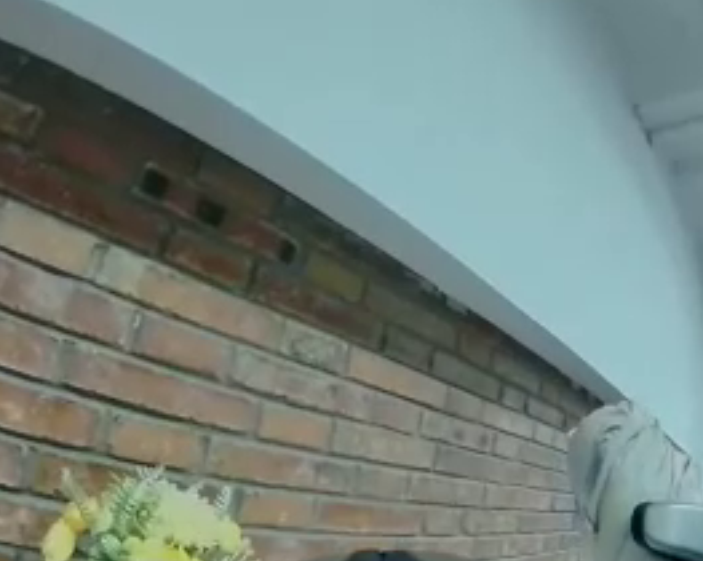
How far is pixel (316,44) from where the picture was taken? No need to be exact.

It's 0.48 metres away.

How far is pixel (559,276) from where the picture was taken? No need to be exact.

It's 0.79 metres away.

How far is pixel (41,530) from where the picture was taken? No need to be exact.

It's 0.31 metres away.

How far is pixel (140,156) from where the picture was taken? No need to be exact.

It's 0.46 metres away.

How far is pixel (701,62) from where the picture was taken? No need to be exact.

It's 1.43 metres away.

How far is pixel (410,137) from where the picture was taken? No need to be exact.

It's 0.55 metres away.

